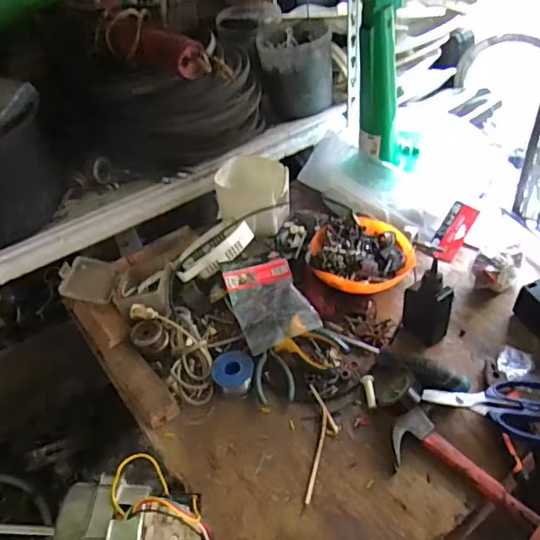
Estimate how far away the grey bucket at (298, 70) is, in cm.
97.1
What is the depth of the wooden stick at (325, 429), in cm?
59.8
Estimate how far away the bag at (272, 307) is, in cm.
72.2
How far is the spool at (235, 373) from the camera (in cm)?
66.1
